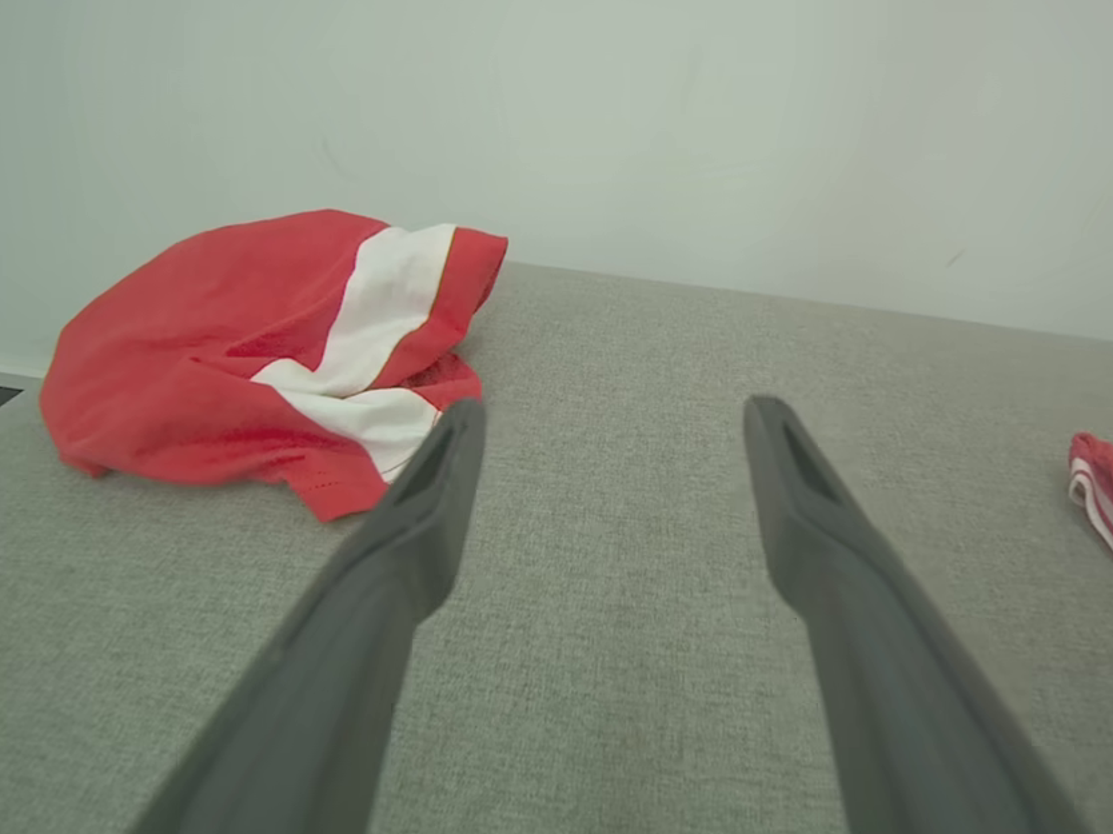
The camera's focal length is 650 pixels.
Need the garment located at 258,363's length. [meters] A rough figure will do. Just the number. 0.20
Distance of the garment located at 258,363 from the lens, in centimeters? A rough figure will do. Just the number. 25
